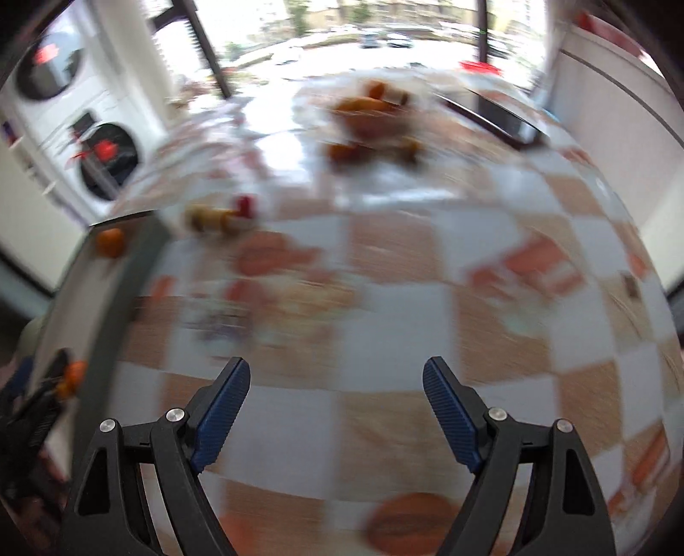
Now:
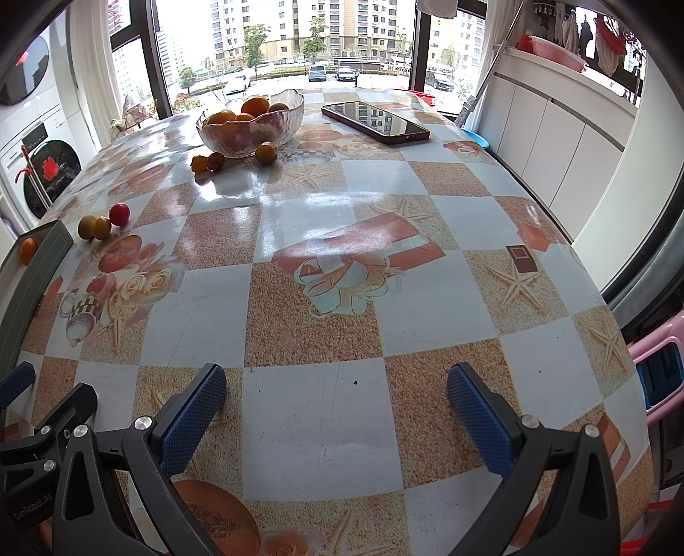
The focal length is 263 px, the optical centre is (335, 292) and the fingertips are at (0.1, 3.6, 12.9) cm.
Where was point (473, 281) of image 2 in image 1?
[602, 307]
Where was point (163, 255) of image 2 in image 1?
[328, 262]
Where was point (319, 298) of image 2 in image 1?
[509, 321]
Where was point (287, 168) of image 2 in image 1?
[438, 169]
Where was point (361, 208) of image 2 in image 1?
[521, 227]
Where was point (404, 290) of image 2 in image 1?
[563, 315]
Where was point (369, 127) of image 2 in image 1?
[495, 126]
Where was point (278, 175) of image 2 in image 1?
[429, 176]
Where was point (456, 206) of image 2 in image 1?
[586, 230]
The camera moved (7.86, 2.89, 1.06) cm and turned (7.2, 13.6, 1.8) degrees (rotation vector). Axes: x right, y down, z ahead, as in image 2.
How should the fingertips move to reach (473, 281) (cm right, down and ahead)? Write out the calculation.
Same point in image 1: (602, 307)
Lens distortion: large, but it mostly cancels out here
Corrected for the turn = (602, 307) rotated by (-7.2, -13.6, -1.8) degrees = (501, 329)
Disparity in y = 329 - 281 = 48 px
Pixels from centre = 329 - 292 = 37 px
Depth = (focal length × move down - pixels from centre × move ahead) / disparity = (263 × 2.89 - 37 × 1.06) / 48 = (760.07 - 39.22) / 48 = 720.85 / 48 = 15.0 cm
Right of the camera ≈ 8.7 cm
Down from the camera ≈ -0.7 cm
From the fingertips = (right, down, depth) - fingertips = (8.7, -0.7, 15.0) - (0.1, 3.6, 12.9) = (8.6, -4.3, 2.1) cm
Between the fingers? no
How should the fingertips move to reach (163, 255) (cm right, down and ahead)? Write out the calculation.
Same point in image 1: (328, 262)
Lens distortion: too large to triangulate
Estimated depth ≈ 15.9 cm
Right of the camera ≈ -12.4 cm
Down from the camera ≈ -2.6 cm
From the fingertips = (right, down, depth) - fingertips = (-12.4, -2.6, 15.9) - (0.1, 3.6, 12.9) = (-12.5, -6.2, 3.0) cm
Between the fingers? no
